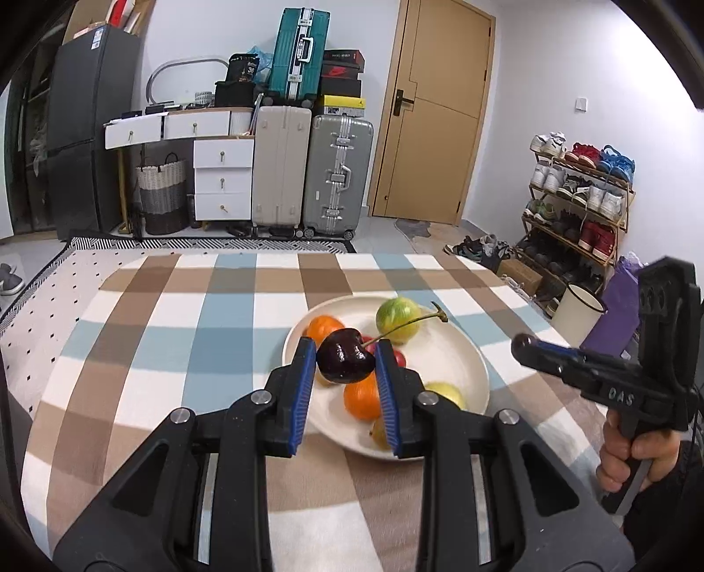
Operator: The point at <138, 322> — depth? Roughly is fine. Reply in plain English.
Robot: The depth is 29 cm.
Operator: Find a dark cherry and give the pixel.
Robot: <346, 363>
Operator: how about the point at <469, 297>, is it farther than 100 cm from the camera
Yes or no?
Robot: No
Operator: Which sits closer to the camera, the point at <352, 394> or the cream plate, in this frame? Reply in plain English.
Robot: The point at <352, 394>, it seems.
